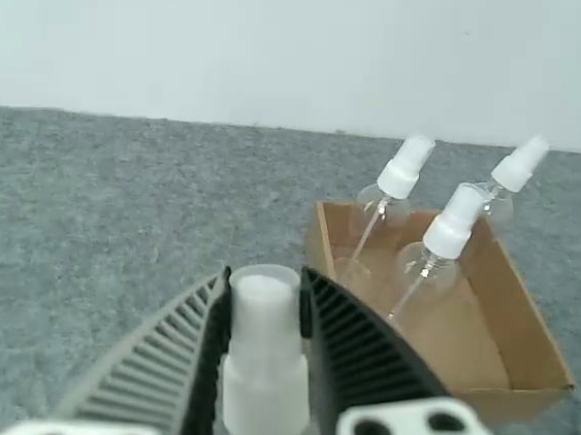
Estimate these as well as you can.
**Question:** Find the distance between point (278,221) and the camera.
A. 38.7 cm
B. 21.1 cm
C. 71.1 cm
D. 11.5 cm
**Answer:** A

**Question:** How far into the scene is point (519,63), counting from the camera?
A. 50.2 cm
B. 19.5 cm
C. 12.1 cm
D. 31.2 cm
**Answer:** A

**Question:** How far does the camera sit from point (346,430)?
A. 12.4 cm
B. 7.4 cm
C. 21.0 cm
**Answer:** B

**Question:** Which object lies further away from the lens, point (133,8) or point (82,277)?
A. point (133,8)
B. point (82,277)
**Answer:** A

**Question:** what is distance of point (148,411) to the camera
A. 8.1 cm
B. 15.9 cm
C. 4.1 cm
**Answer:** A

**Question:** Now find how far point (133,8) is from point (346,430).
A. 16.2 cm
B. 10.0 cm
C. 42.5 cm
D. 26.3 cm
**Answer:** C

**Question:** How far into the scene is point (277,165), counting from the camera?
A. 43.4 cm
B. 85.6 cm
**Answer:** A

